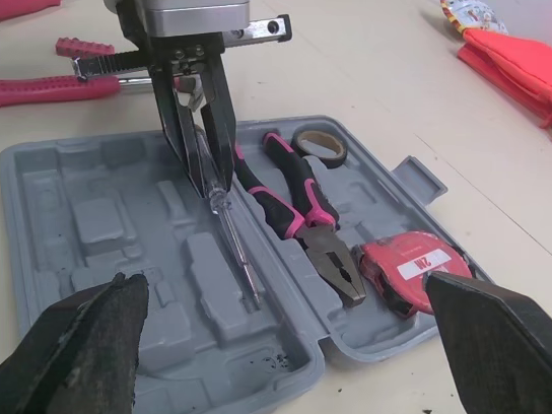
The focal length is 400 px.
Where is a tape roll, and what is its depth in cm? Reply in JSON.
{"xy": [318, 143], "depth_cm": 32.8}
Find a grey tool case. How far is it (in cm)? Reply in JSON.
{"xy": [101, 206], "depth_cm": 21.7}
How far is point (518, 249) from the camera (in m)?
0.302
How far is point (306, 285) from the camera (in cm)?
21.3
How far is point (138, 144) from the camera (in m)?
0.262
